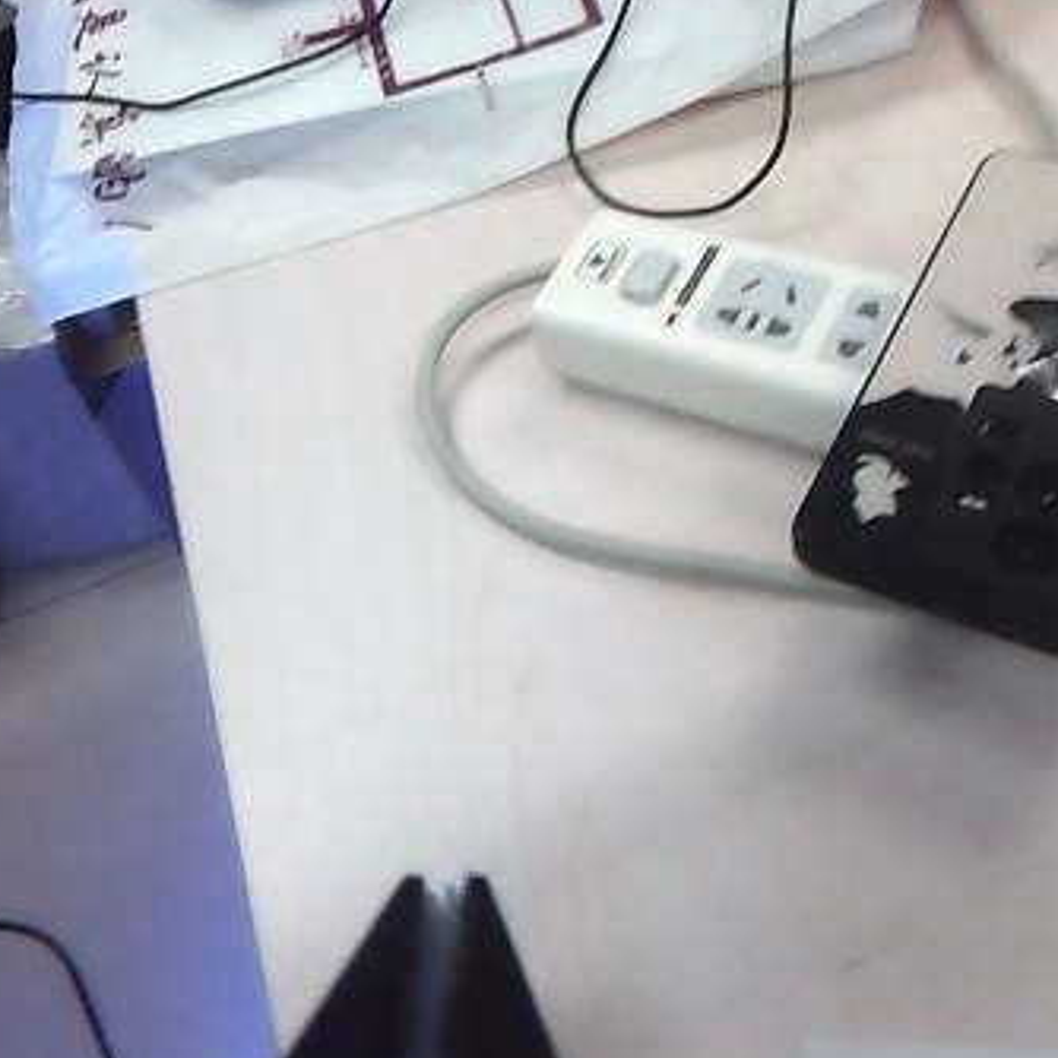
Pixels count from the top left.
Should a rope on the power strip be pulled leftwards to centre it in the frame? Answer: yes
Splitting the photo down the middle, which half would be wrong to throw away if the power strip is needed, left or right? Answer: right
